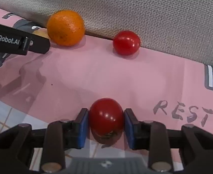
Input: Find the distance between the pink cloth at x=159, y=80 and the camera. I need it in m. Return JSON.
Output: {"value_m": 0.19}
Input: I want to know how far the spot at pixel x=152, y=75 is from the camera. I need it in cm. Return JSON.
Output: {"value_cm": 19}
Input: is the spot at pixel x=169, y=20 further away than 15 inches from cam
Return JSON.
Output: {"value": false}
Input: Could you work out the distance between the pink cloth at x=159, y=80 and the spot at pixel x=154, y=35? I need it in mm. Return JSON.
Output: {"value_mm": 54}
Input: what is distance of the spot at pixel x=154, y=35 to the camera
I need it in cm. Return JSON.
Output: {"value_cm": 21}
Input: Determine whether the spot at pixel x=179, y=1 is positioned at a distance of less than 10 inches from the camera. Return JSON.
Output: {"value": true}
